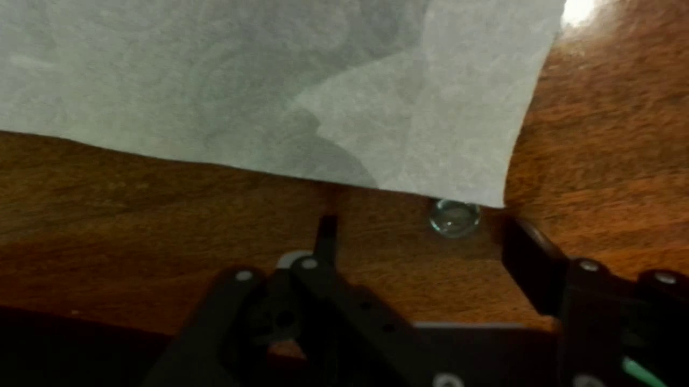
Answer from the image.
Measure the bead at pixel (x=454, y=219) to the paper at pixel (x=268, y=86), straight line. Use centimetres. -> 9.0 centimeters
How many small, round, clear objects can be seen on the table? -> There is one small, round, clear object.
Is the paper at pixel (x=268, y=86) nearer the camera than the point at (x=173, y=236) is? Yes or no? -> yes
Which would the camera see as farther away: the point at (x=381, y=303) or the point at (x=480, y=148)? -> the point at (x=480, y=148)
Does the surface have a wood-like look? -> Yes, it looks like brown wood.
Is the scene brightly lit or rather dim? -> It is rather dim, with dark areas along the bottom and a bright glare spot near the top right.
